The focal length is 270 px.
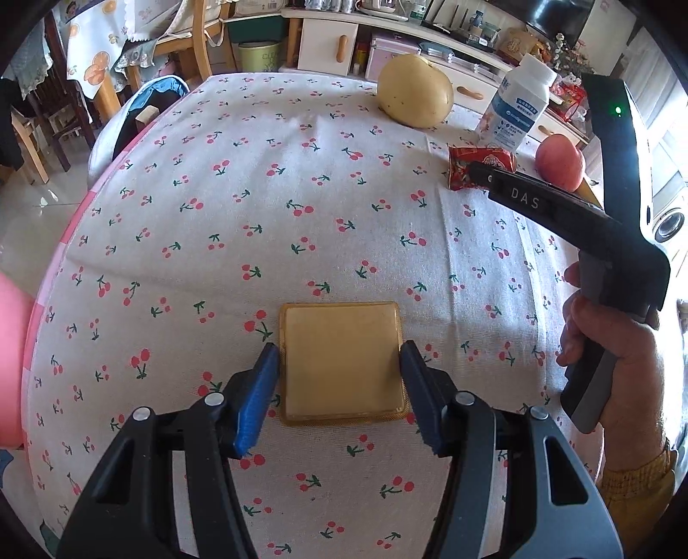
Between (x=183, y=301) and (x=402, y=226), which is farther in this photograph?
(x=402, y=226)

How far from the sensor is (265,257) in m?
0.152

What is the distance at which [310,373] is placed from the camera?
0.115 metres

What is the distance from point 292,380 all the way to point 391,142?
217 millimetres

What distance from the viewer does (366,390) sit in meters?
0.114

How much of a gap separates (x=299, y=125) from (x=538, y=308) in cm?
26.0

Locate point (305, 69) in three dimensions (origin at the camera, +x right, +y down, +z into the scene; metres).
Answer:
(-0.164, -1.007, 0.954)

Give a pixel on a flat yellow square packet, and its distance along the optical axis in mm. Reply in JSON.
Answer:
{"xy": [341, 361], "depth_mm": 118}

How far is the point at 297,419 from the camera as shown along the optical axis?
0.109 metres

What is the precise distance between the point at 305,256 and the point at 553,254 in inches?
9.05

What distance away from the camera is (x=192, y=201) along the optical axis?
0.164 metres

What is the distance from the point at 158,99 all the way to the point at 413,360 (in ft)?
1.481

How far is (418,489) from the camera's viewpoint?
105 millimetres

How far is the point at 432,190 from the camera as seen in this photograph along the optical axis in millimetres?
197

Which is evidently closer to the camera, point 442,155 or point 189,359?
point 189,359

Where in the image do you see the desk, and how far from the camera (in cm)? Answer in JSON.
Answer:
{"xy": [300, 171], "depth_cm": 18.6}

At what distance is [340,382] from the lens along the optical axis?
11.4 centimetres

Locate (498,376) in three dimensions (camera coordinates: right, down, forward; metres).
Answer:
(0.101, 0.061, 0.138)

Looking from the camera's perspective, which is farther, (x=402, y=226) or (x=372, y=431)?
(x=402, y=226)
